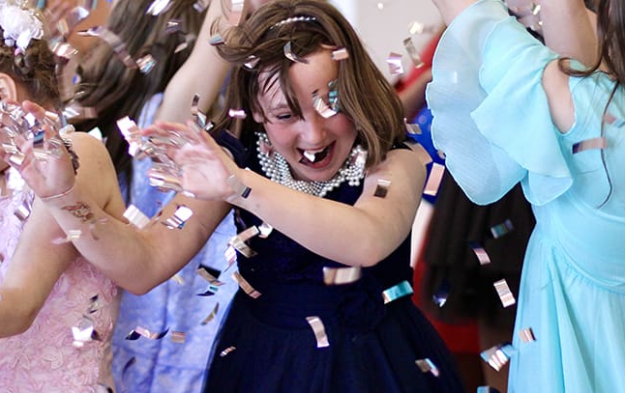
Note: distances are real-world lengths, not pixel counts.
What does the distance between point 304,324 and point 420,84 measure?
0.92 m

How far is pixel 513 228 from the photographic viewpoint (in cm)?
222

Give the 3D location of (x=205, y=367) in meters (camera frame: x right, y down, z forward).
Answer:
(-0.22, 0.35, 2.21)

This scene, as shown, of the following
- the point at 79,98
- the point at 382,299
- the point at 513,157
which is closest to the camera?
the point at 513,157

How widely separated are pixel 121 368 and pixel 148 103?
56cm

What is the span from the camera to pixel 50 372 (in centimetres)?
165

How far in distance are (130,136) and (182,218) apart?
0.19m

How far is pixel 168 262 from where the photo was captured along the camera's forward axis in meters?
1.63

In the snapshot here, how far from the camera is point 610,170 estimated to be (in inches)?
55.2

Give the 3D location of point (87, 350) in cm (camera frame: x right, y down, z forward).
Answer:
(-35, 24, 168)

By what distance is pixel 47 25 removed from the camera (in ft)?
5.81

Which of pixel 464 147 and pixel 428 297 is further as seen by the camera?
pixel 428 297

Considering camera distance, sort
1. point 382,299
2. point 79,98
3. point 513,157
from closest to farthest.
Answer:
point 513,157, point 382,299, point 79,98

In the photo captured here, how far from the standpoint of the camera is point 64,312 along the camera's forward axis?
1662mm

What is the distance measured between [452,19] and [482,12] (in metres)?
0.07

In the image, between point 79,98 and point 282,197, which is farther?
point 79,98

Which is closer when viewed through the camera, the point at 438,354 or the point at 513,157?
the point at 513,157

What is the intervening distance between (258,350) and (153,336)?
0.23 m

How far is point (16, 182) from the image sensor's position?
158cm

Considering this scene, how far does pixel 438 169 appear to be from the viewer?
1820 mm

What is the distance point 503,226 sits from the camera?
2.12 metres

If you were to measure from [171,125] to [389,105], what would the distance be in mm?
404

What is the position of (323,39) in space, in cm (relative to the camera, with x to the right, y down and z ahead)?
(2, -25, 168)
